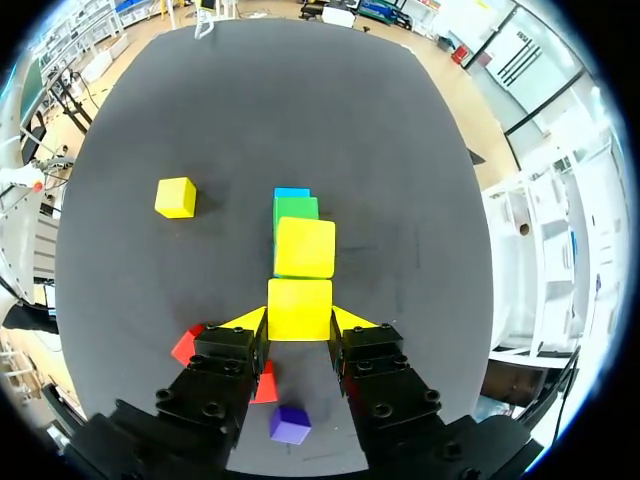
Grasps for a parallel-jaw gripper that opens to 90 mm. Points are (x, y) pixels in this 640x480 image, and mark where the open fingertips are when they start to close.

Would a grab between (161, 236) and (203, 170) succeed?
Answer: Yes

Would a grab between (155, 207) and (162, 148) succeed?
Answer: No

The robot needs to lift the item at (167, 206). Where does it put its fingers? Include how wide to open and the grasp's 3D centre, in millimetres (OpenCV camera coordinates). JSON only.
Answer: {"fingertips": [[177, 238], [184, 169]], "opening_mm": 73, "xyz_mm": [-123, -30, 177]}

